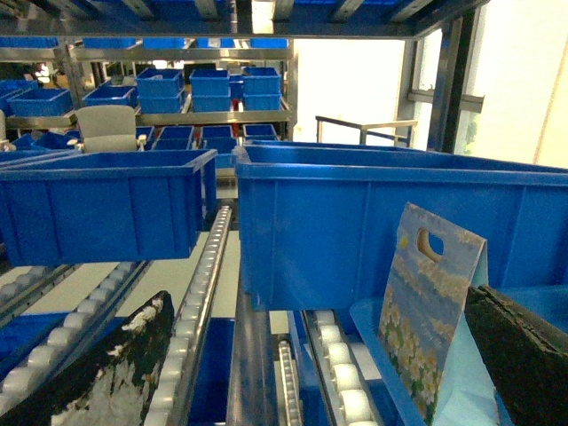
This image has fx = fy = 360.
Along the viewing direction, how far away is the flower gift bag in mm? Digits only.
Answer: 276
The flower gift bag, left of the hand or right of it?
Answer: right
